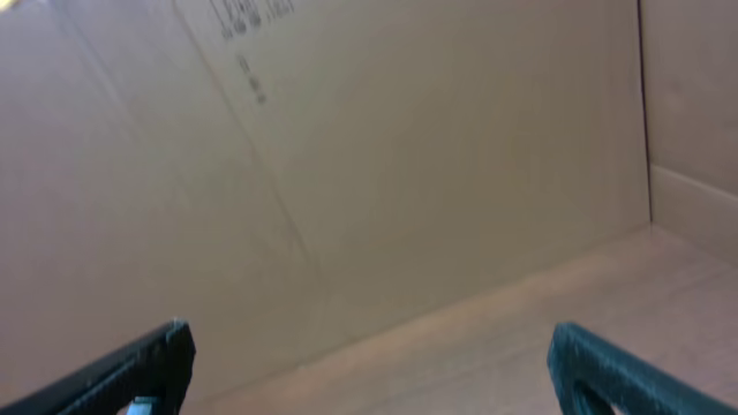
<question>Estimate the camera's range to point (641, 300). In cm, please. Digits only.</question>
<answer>61.8</answer>
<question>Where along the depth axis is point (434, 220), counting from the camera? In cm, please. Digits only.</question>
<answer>71.1</answer>
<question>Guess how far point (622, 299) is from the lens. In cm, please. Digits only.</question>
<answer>63.3</answer>
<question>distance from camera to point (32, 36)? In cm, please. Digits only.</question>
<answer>51.1</answer>
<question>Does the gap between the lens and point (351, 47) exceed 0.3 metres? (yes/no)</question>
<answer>Yes.</answer>
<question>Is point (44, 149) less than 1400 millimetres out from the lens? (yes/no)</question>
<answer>Yes.</answer>
